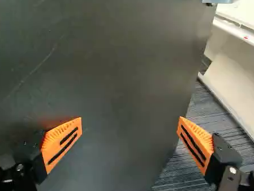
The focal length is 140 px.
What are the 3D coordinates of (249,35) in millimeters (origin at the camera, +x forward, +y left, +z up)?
(785, -723, 353)

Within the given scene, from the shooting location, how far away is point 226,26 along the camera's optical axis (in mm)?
925

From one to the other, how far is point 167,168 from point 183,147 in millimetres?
205

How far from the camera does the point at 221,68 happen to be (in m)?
1.264

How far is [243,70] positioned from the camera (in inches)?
41.20

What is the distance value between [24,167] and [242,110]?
141.2 cm

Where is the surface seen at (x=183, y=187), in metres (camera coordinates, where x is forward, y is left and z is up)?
(0.872, -0.353, -0.578)

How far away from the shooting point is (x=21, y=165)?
102mm

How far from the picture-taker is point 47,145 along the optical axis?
0.125 meters

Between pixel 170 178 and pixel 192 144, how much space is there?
935 millimetres

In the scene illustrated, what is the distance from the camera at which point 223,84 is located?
4.117ft

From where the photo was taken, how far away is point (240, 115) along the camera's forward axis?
1.108 metres

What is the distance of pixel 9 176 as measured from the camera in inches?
3.98

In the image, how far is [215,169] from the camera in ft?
0.370

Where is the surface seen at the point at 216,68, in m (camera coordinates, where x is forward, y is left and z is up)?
(1.333, -0.882, 0.266)
